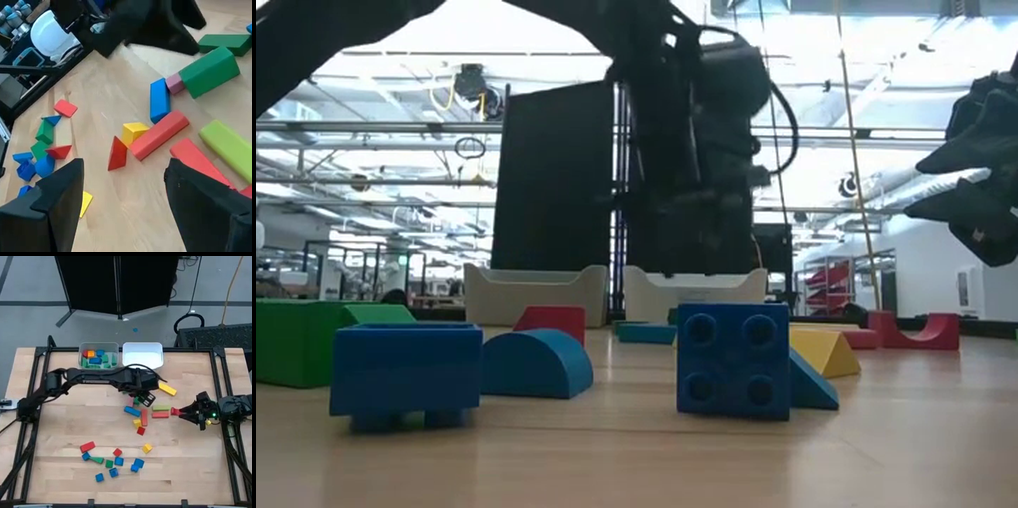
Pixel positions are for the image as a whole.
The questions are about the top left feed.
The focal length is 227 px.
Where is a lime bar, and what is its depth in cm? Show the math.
Pixel: (238, 151)
Endpoints: (230, 166), (248, 142)
Size in the image = sqrt((248 - 230)^2 + (166 - 142)^2) = 30 px
True size ≈ 2.6 cm
Distance = focal length * true size / size in the image = 227 * 2.6 / 30 = 19.7 cm
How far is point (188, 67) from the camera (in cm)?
29.0
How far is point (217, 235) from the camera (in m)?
0.07
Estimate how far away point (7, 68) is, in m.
0.69
